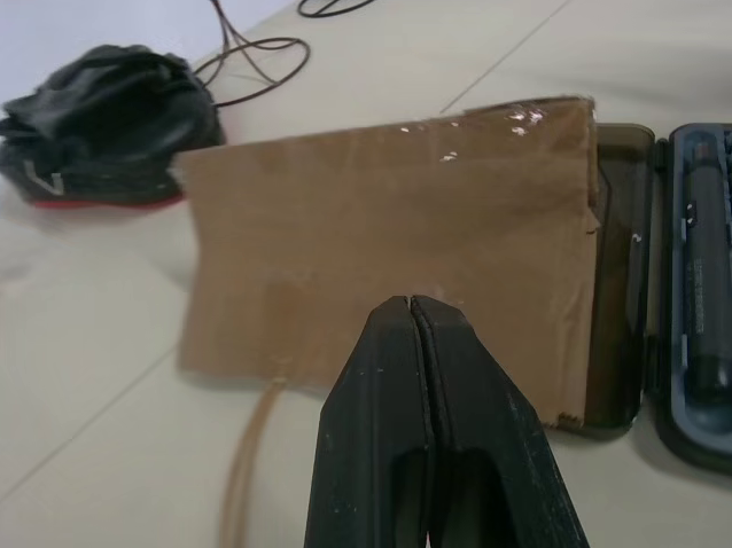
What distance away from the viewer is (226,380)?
247 millimetres

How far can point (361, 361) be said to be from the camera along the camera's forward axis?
0.07m

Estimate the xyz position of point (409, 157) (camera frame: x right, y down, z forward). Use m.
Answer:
(0.020, -0.053, 0.207)

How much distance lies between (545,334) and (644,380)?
0.05 metres

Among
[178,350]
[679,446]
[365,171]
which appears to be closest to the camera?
[679,446]

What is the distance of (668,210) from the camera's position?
0.23 meters

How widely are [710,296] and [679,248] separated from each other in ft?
0.10

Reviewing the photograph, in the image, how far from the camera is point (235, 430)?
0.734ft

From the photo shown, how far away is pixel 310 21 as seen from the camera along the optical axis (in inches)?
23.07

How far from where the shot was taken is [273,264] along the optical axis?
24.3 cm

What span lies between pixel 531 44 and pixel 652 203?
0.24 meters

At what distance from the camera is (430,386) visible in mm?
65

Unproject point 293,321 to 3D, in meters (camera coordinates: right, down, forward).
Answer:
(-0.038, 0.025, 0.236)

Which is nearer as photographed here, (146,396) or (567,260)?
(567,260)

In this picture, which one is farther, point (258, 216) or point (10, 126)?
point (10, 126)

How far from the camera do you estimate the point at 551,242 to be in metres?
0.18

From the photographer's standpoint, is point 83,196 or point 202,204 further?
point 83,196

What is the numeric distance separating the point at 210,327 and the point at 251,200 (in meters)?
0.07

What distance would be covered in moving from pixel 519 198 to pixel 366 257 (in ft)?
0.25

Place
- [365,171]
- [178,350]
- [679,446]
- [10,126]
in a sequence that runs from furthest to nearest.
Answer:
[10,126] > [178,350] > [365,171] > [679,446]

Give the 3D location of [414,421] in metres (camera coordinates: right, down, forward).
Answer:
(0.007, 0.020, 0.061)

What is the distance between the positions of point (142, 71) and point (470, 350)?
15.31 inches

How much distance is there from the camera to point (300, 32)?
567mm
